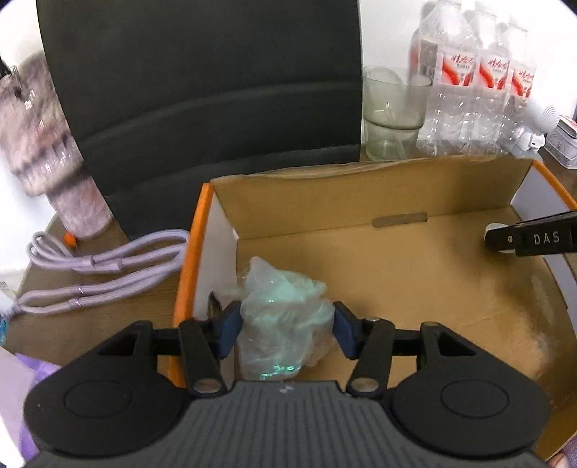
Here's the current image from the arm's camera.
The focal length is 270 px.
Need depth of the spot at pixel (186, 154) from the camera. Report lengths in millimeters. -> 209 mm
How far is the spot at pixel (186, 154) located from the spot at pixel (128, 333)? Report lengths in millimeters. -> 170 mm
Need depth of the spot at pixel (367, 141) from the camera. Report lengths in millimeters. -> 298 mm
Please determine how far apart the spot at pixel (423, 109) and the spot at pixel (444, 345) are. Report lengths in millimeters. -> 261 mm
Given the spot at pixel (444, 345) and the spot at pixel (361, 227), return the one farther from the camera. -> the spot at pixel (361, 227)
